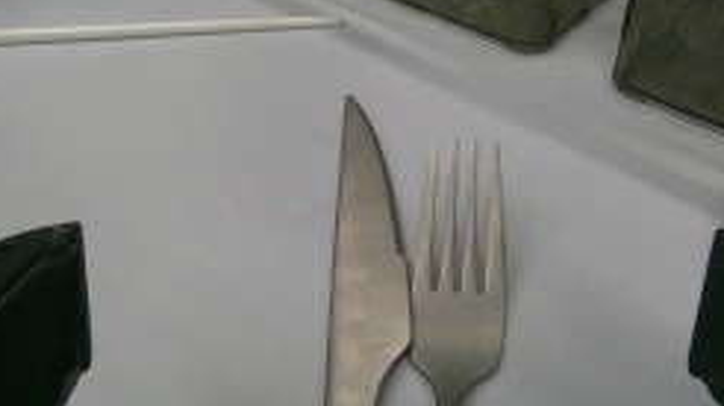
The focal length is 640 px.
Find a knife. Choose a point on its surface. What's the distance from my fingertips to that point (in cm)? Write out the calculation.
Where the fingertips would meet: at (373, 246), depth: about 11.2 cm
Knife: at (369, 328), depth: about 15.9 cm
Forward = object depth - fingertip depth = 15.9 - 11.2 = 4.7 cm
Right of the fingertips: about 0.3 cm
Down from the fingertips: about 2.4 cm
Total distance = sqrt(forward^2 + right^2 + down^2) = sqrt(4.7^2 + 0.3^2 + 2.4^2) = 5.3 cm
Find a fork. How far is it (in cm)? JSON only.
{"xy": [460, 307], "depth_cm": 16.0}
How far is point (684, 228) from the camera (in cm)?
16.6
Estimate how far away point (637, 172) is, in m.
0.181
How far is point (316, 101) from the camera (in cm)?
22.5
